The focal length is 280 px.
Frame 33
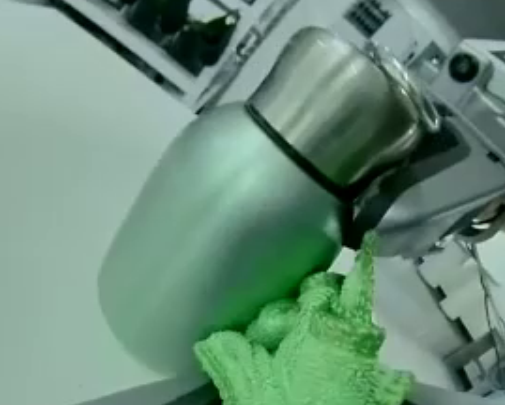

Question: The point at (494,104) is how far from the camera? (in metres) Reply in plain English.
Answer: In this image, the depth of the point at (494,104) is roughly 0.117 metres.

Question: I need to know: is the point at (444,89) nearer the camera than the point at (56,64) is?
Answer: Yes.

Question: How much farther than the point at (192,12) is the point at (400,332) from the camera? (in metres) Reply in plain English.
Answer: The depth gap between the point at (192,12) and the farther point at (400,332) is 1.281 metres.

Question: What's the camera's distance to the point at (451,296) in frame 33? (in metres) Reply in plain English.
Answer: The scene depth at the point at (451,296) in frame 33 is 2.988 metres.

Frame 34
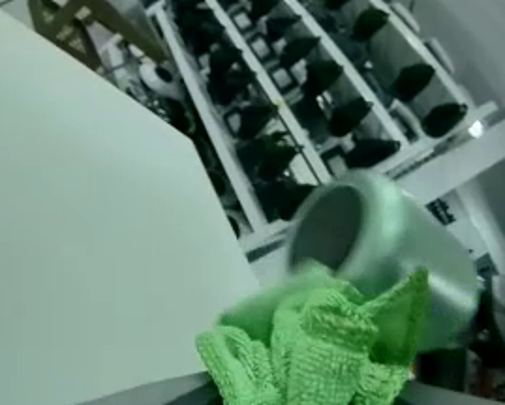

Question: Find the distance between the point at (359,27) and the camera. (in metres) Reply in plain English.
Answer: As far as I can tell, the point at (359,27) is 1.431 metres from the camera.

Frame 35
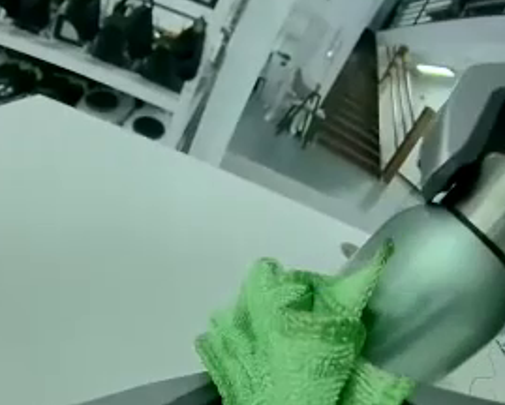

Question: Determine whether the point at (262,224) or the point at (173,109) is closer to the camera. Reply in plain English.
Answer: Weighing the point at (262,224) against the point at (173,109) for camera distance, the nearer is the point at (262,224).

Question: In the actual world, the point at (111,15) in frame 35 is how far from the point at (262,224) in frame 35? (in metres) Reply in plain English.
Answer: The vector from the point at (111,15) in frame 35 to the point at (262,224) in frame 35 has a length of 1.323 metres.

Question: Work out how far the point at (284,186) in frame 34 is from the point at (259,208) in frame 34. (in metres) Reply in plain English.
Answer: As the crow flies, the point at (284,186) in frame 34 to the point at (259,208) in frame 34 is 0.201 metres.

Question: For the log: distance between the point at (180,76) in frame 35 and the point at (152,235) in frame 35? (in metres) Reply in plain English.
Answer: The direct distance between the point at (180,76) in frame 35 and the point at (152,235) in frame 35 works out to 1.133 metres.

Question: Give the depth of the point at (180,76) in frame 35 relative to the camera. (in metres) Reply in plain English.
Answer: Looking through the camera, the point at (180,76) in frame 35 is about 1.188 metres away.

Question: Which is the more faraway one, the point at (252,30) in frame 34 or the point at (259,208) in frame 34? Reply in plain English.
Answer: Ranking the point at (252,30) in frame 34 and the point at (259,208) in frame 34 by depth, the farther comes out as the point at (252,30) in frame 34.

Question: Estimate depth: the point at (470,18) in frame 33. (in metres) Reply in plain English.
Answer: The camera's distance to the point at (470,18) in frame 33 comes out to 5.007 metres.

